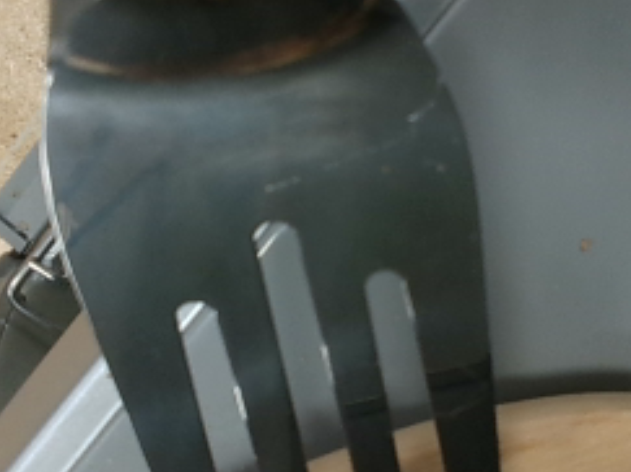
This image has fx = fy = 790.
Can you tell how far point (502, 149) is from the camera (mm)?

Its depth is about 146 mm.

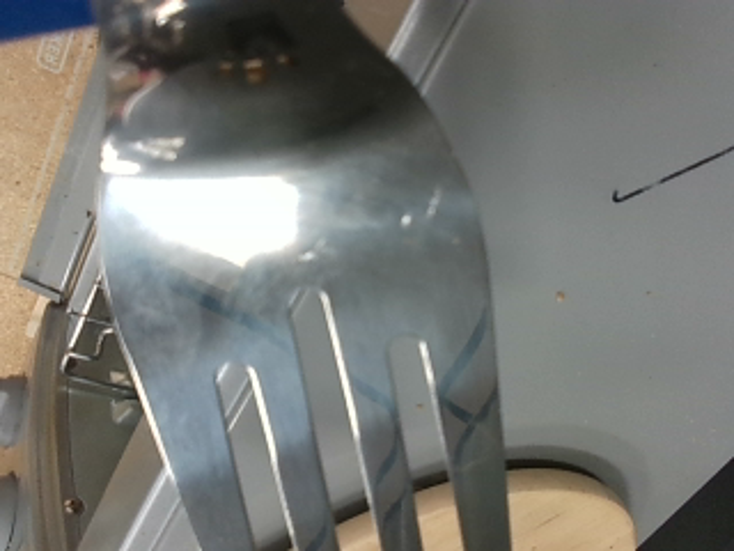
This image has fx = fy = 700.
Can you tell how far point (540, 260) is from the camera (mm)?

Its depth is about 181 mm.

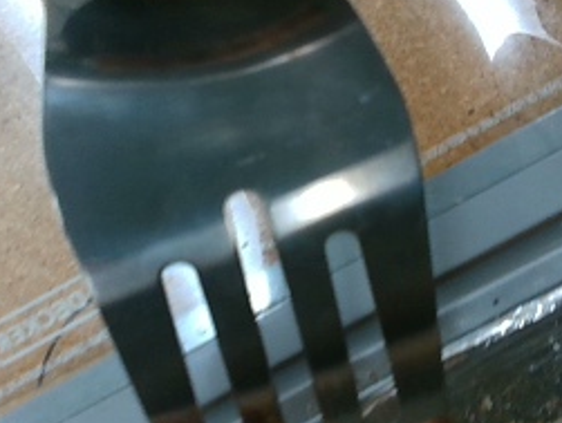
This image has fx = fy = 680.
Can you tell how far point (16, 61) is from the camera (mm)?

Its depth is about 226 mm.

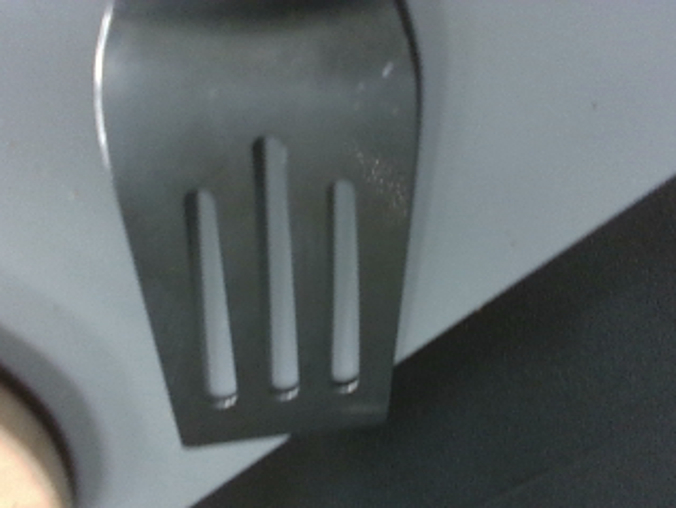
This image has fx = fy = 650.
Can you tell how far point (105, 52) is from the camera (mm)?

Its depth is about 81 mm.

